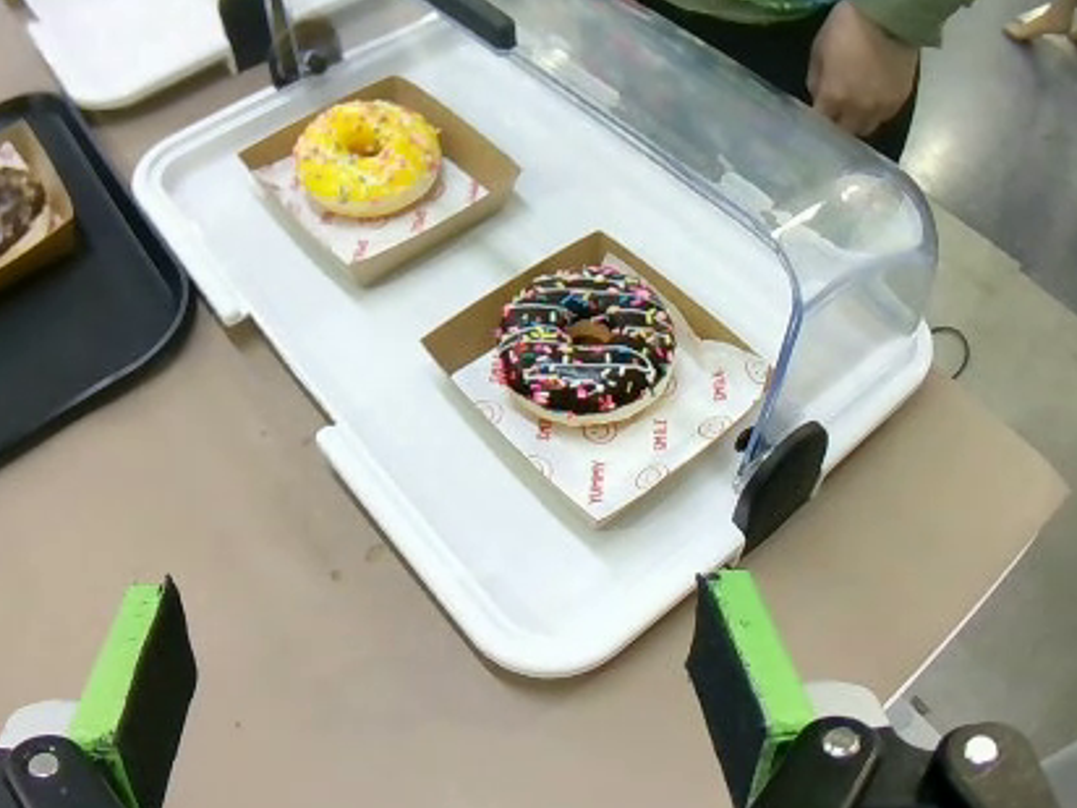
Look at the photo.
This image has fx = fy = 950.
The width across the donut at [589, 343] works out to 0.090 meters.
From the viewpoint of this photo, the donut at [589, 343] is 0.477 meters away.
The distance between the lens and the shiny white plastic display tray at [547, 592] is 0.422 meters.
